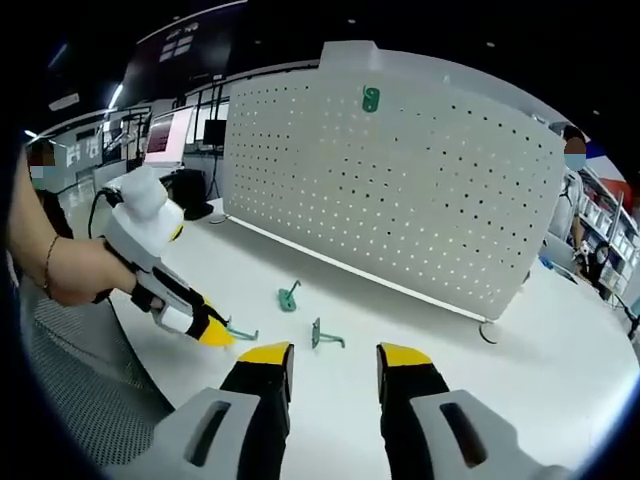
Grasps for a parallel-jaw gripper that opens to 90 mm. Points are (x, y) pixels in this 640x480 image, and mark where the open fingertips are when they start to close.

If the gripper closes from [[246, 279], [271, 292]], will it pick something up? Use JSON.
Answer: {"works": false, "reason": "misses"}

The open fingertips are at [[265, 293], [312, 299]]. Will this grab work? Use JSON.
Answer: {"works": true}

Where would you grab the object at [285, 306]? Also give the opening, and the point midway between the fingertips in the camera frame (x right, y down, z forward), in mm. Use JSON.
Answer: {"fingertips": [[264, 289], [311, 303]], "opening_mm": 76, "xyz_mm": [-68, 78, 309]}

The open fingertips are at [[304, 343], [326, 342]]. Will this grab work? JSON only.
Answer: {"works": true}

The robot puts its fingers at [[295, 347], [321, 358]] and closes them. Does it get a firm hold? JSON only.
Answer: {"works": false, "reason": "misses"}

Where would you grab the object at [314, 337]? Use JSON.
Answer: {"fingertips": [[304, 335], [326, 337]]}

